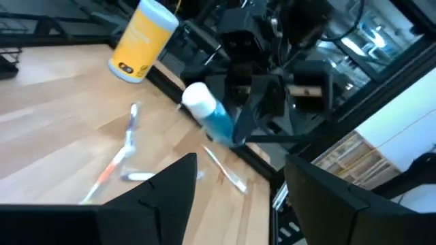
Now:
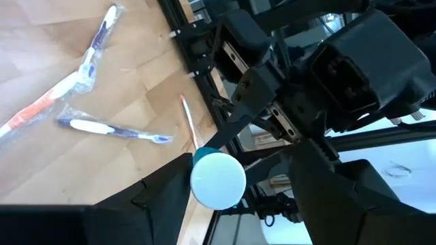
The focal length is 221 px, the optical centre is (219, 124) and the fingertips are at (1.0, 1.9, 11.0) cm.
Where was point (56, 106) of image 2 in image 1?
[118, 169]
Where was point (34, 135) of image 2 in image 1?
[110, 188]
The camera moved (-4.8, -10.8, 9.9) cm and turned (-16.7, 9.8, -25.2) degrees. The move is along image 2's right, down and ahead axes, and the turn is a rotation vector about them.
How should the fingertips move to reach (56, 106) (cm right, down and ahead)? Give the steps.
Match in image 1: (118, 169)
Lens distortion: small
Corrected for the turn = (118, 169) rotated by (16.7, -9.8, 25.2) degrees = (71, 45)
Parallax in y = 45 − 106 = -61 px
Pixels from centre = 45 − 124 = -79 px
Depth = (focal length × move down − pixels from centre × move ahead) / parallax = (221 × (-10.8) − (-79) × 9.9) / (-61) = (-2386.8 − (-782.1)) / (-61) = -1604.7 / (-61) = 26.3 cm
Right of the camera ≈ -19.7 cm
Down from the camera ≈ -2.2 cm
Offset = (right, down, depth) − fingertips = (-19.7, -2.2, 26.3) − (1.0, 1.9, 11.0) = (-20.7, -4.1, 15.3) cm
If I closed now, would that point be between the fingertips? no
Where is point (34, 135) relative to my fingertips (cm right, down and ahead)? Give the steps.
Match in image 1: (110, 188)
Lens distortion: small
Corrected for the turn = (110, 188) rotated by (16.7, -9.8, 25.2) degrees = (56, 61)
Parallax in y = 61 − 135 = -74 px
Pixels from centre = 61 − 124 = -63 px
Depth = (focal length × move down − pixels from centre × move ahead) / parallax = (221 × (-10.8) − (-63) × 9.9) / (-74) = (-2386.8 − (-623.7)) / (-74) = -1763.1 / (-74) = 23.8 cm
Right of the camera ≈ -20.2 cm
Down from the camera ≈ 1.2 cm
Offset = (right, down, depth) − fingertips = (-20.2, 1.2, 23.8) − (1.0, 1.9, 11.0) = (-21.2, -0.7, 12.8) cm
If I closed now, would that point be between the fingertips? no
